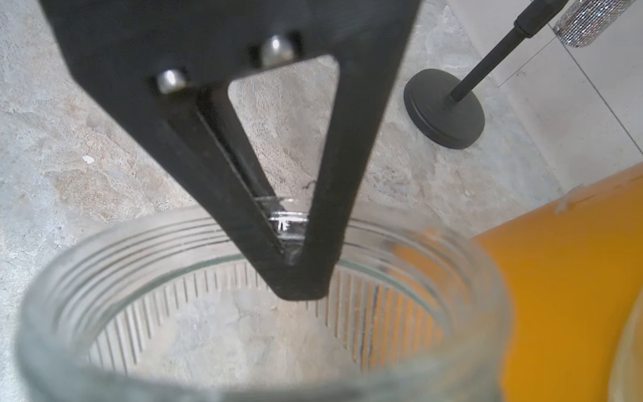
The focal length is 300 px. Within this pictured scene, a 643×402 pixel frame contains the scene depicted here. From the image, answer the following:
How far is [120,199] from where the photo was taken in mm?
240

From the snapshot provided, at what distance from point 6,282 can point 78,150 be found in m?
0.115

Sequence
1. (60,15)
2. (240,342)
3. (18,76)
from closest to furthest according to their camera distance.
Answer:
1. (60,15)
2. (240,342)
3. (18,76)

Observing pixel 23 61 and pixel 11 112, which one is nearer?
pixel 11 112

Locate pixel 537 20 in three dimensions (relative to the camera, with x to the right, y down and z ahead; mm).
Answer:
(206, -163, 357)

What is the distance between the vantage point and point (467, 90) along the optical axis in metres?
0.449

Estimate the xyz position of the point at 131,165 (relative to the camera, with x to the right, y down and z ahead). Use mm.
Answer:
(-173, -30, 257)

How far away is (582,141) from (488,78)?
15.3 centimetres

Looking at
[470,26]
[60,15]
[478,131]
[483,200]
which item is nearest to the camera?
[60,15]

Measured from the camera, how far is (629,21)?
17.14 inches

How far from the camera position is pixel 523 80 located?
518mm

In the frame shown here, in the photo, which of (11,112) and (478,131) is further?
(478,131)

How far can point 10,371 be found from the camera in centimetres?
16.1

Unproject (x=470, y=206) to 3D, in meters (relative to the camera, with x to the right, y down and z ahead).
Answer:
(0.180, 0.009, 0.417)

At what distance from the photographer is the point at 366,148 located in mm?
68

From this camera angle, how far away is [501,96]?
21.32 inches

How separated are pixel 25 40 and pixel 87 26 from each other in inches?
13.99

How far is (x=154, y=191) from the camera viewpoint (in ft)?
0.837

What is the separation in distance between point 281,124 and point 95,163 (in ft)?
0.629

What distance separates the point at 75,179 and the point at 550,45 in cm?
59.8

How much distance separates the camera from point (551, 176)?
50.5cm

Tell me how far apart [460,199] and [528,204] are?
0.387 ft
